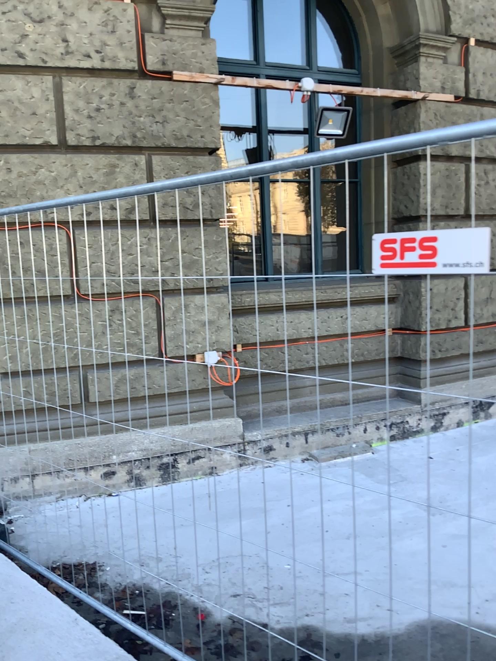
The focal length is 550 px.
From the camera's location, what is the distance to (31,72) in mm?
3631

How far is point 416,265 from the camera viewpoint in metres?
1.31

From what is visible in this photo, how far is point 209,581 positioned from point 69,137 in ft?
9.70

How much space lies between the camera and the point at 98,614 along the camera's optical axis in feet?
8.40

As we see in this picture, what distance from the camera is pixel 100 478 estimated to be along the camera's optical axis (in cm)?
393

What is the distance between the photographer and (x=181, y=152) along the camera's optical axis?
394 centimetres

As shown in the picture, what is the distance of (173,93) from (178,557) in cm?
307

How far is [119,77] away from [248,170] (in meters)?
2.67

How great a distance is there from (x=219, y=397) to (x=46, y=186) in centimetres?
198

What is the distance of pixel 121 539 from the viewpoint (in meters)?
3.30

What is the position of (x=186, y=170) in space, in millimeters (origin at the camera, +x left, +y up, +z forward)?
(442, 1108, 3957)

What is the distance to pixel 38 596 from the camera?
243 centimetres

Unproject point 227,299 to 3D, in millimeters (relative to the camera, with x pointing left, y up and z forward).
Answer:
(92, 112, 2576)

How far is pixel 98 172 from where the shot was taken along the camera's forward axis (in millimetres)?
3803

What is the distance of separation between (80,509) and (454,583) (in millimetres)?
2270

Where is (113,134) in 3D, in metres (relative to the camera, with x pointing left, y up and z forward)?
(0.93, 1.32, 3.81)

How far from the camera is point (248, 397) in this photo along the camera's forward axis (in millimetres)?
4594
